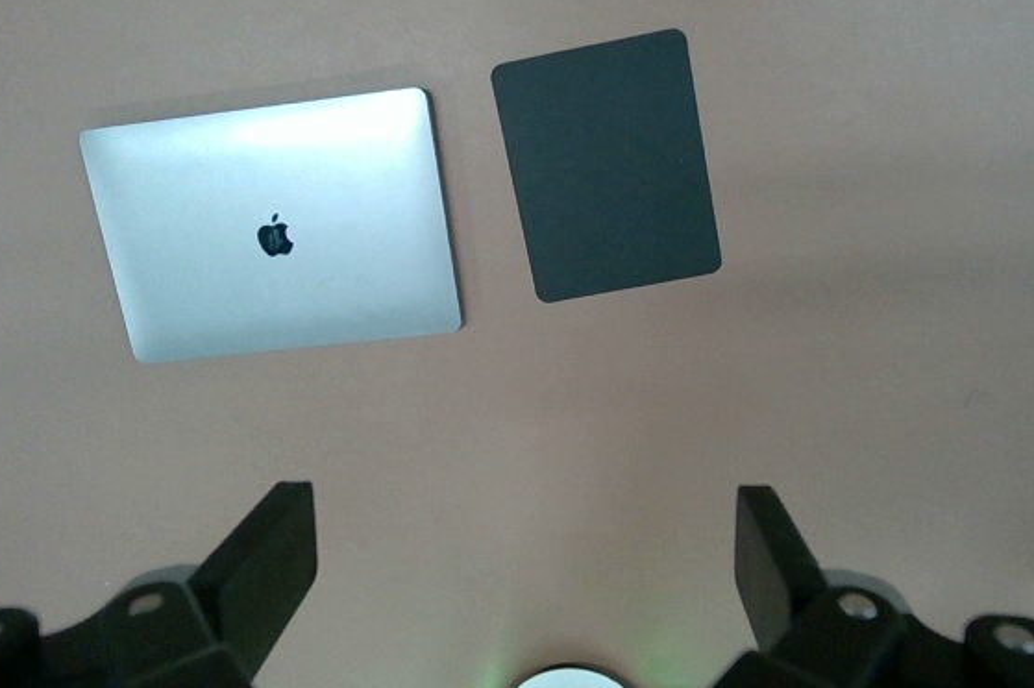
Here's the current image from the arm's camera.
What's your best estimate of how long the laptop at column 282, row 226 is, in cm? 30.7
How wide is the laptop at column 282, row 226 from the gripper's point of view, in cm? 21.1
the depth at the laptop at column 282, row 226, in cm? 62.1
